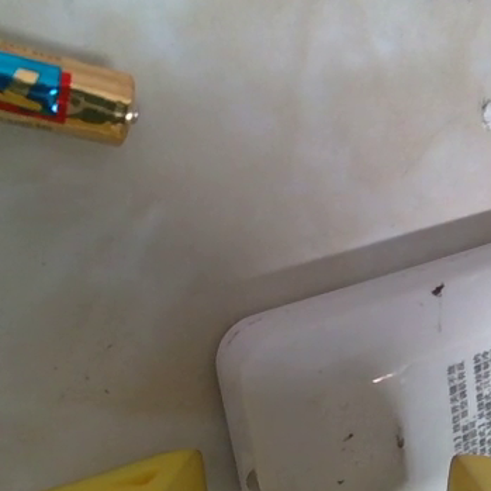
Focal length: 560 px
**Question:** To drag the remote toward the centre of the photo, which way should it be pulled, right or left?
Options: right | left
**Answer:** left

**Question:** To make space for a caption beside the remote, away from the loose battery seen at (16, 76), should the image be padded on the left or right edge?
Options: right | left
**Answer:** right

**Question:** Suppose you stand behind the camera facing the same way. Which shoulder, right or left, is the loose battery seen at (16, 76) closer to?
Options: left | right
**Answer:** left

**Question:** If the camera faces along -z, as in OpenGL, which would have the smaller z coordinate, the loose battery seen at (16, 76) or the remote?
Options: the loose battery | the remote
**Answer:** the remote

